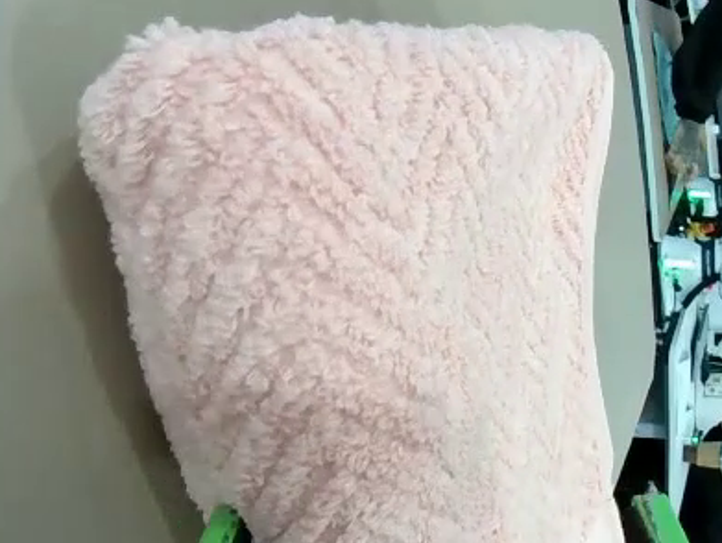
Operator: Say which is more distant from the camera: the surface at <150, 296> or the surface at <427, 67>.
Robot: The surface at <427, 67>
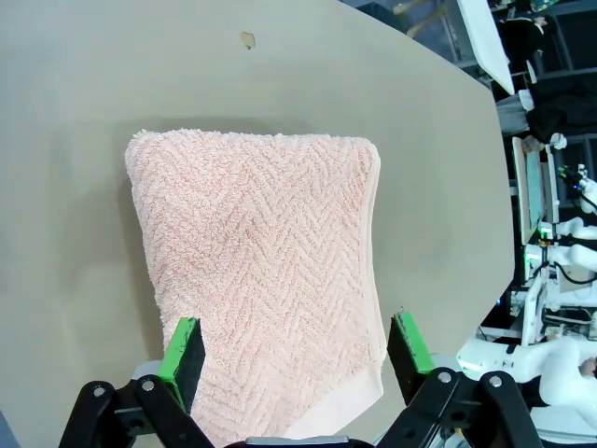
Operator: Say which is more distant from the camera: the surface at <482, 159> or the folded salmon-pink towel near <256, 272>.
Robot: The surface at <482, 159>
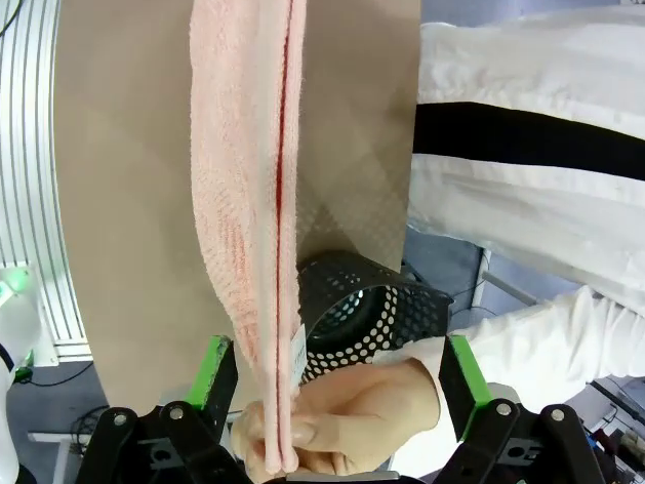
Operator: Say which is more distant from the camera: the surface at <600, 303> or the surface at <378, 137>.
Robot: The surface at <378, 137>
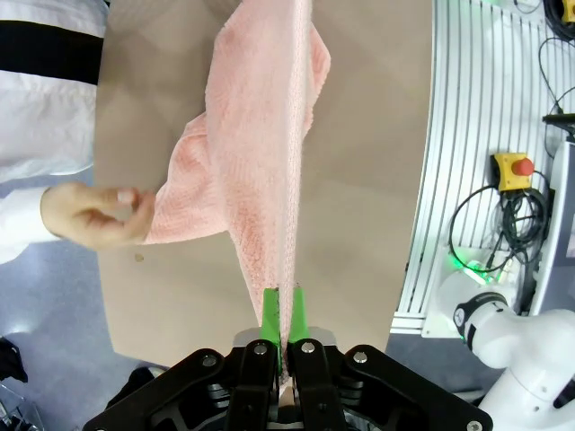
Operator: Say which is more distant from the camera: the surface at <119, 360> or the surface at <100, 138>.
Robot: The surface at <119, 360>
